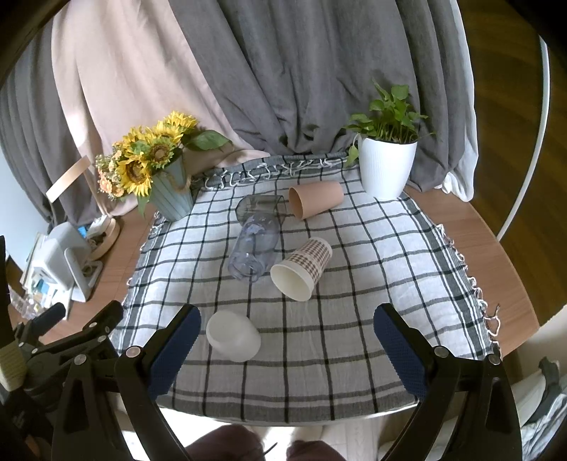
Out of the spot at [125, 315] and the spot at [218, 102], closest to the camera is the spot at [125, 315].
In this image, the depth of the spot at [279, 191] is roughly 0.56 m.
The camera sees the spot at [439, 342] at a depth of 0.25 m.
In this photo, of the spot at [289, 404] and the spot at [264, 190], the one closer to the camera is the spot at [289, 404].
The camera is separated from the spot at [175, 104] by 0.44 m.
The straight-line distance between the spot at [279, 191] and the spot at [125, 315] is 0.48 m.
